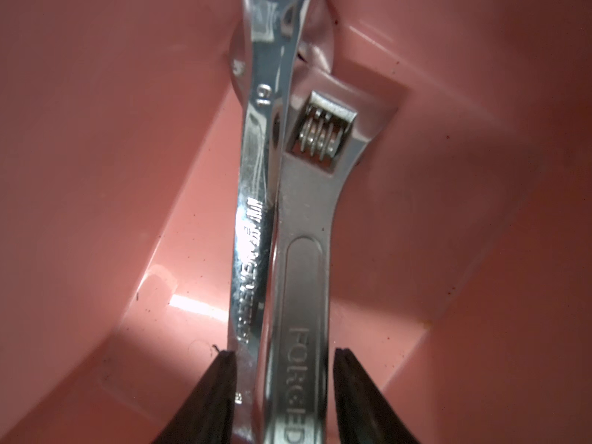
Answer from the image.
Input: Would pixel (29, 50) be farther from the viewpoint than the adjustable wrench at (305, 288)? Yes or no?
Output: no
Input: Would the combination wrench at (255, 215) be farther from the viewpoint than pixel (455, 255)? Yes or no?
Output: no
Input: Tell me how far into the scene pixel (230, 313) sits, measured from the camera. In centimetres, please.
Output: 9.2 cm
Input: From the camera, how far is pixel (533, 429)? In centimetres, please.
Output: 7.4 cm
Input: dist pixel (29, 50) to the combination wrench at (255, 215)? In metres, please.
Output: 0.061 m
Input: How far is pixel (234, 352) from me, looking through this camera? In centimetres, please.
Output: 9.3 cm
